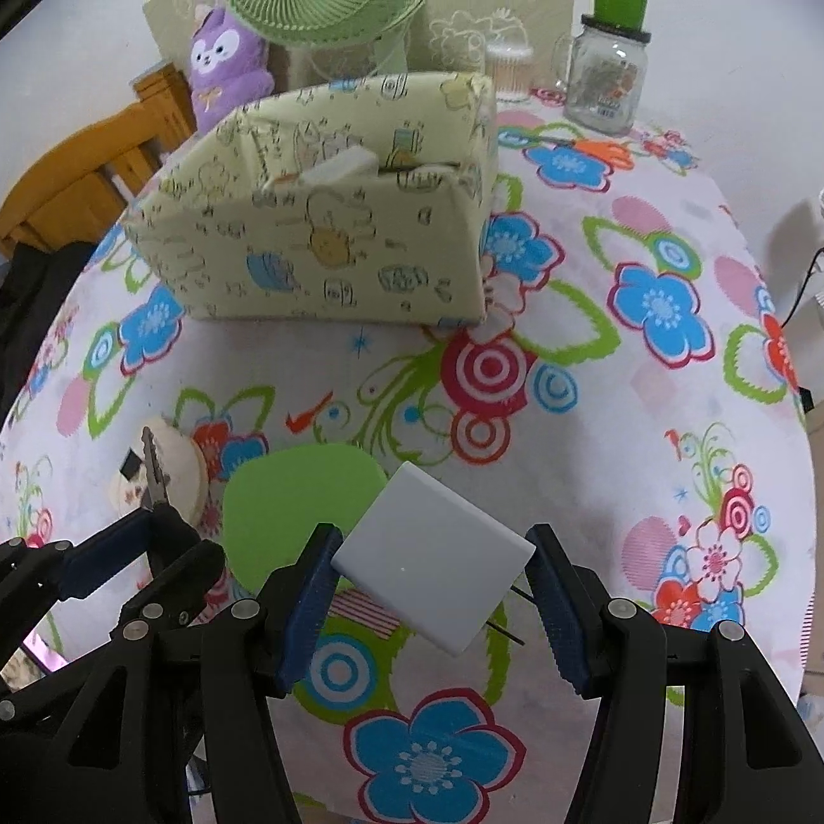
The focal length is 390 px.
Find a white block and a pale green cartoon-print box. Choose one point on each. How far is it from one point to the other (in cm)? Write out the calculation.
White block: at (424, 553), depth ≈ 10.0 cm
Pale green cartoon-print box: at (241, 241), depth ≈ 15.4 cm
Offset in the image plane ≈ 15.3 cm
Depth offset = 15.4 - 10.0 = 5.4 cm
Distance = √(offset in the image plane² + depth offset²) = √(15.3² + 5.4²) = 16.2 cm
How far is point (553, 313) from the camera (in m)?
0.215
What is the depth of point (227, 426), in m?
0.204
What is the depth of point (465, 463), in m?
0.188
